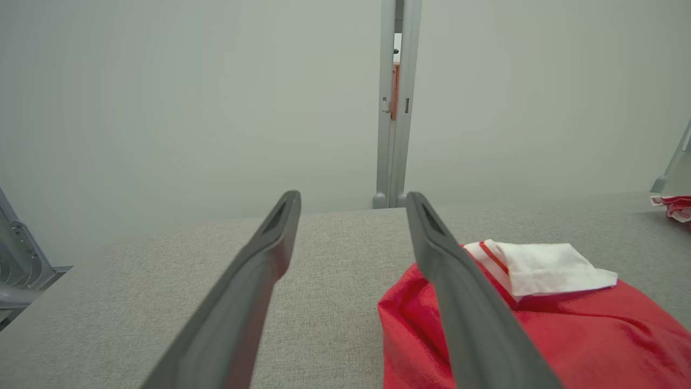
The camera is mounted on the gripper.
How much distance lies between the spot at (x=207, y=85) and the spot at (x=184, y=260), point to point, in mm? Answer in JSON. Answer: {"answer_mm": 422}
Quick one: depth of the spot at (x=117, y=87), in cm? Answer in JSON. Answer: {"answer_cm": 56}
